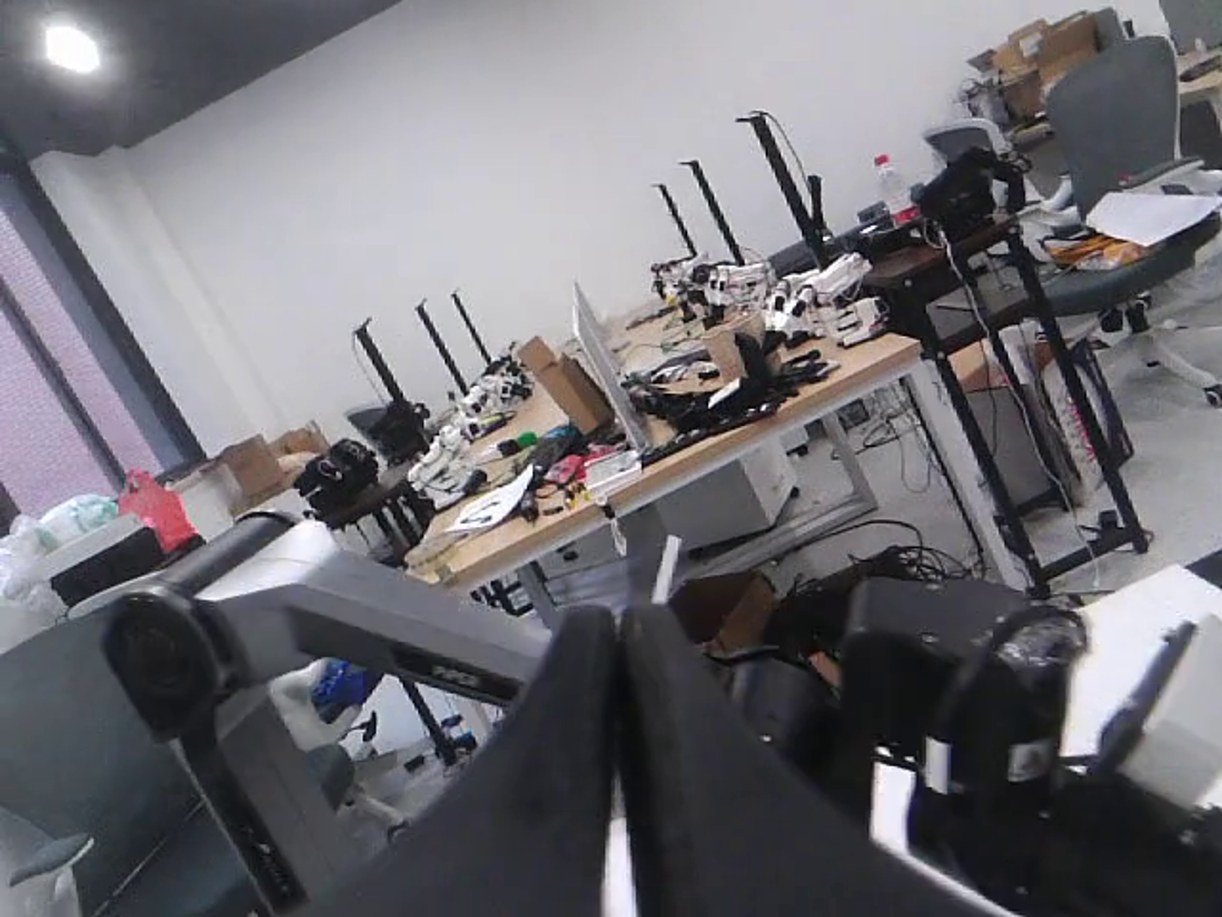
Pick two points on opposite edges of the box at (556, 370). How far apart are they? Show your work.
Actual size ≈ 28.2 cm
Endpoints: (530, 341), (603, 425)
Size in the image = √((603 - 530)² + (425 - 341)²) = 111 px
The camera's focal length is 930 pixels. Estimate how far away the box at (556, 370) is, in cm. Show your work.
Depth = focal length × actual size / size in the image = 930 × 28.2 / 111 = 236.3 cm
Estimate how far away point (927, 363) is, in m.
2.028
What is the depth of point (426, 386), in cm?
525.7
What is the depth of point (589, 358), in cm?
215.8
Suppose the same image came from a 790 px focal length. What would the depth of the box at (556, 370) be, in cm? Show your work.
Depth = focal length × actual size / size in the image = 790 × 28.2 / 111 = 200.7 cm
